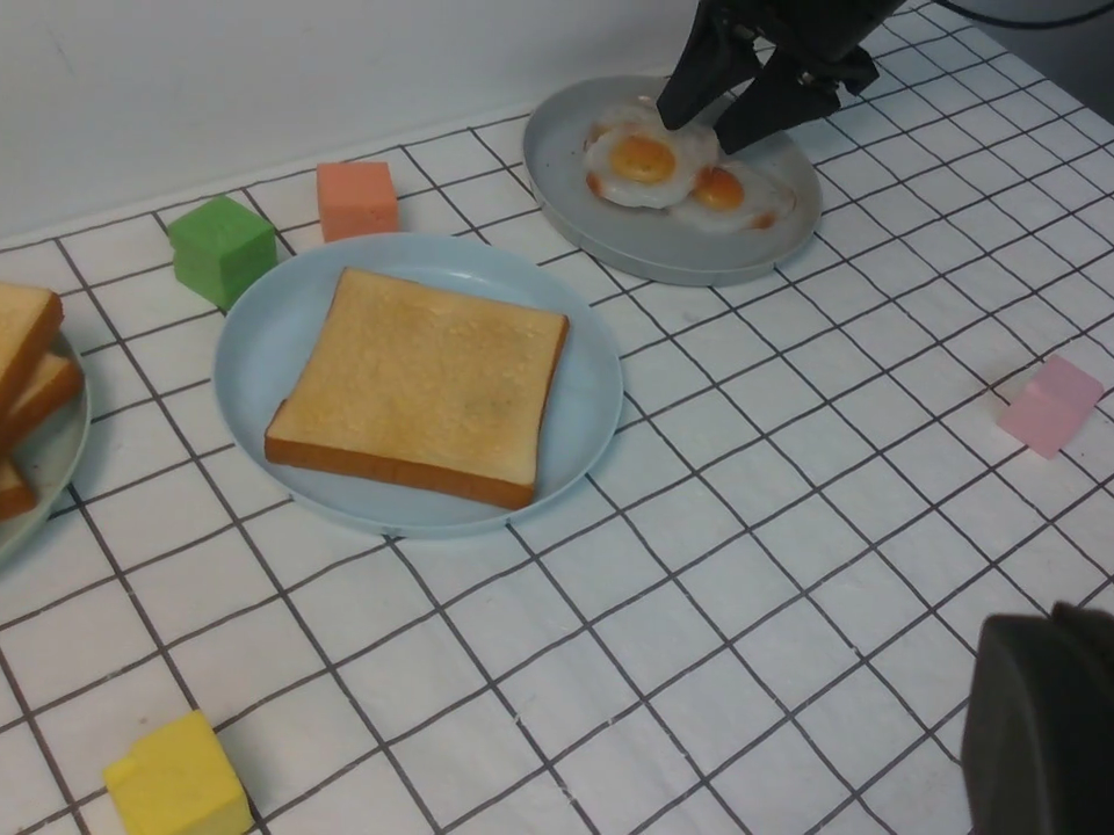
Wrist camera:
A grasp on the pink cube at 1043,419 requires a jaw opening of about 3 centimetres.
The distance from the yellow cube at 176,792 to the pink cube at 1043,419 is 44 centimetres.
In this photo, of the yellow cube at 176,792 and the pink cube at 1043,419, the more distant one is the pink cube.
